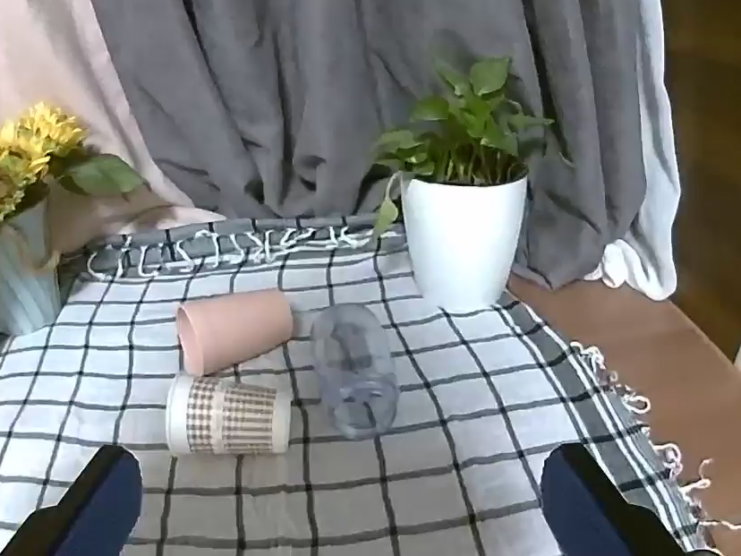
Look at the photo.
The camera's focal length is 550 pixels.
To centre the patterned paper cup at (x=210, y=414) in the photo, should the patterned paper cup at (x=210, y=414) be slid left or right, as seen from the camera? Right
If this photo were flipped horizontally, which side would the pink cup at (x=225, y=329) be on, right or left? Right
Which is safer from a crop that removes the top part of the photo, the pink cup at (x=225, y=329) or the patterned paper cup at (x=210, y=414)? The patterned paper cup
